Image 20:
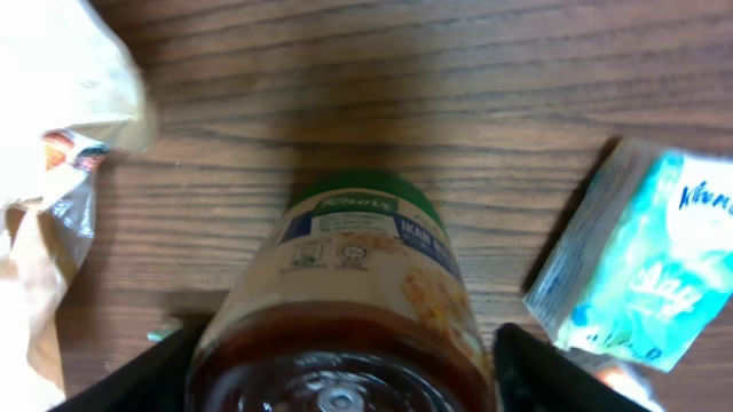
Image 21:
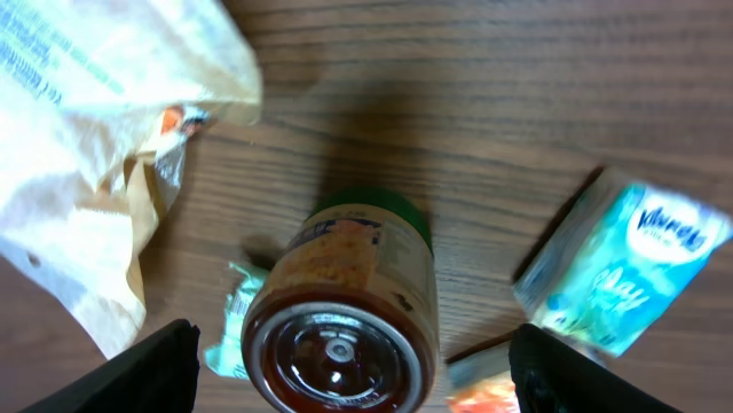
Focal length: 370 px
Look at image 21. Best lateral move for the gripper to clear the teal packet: right.
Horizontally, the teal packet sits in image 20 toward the right.
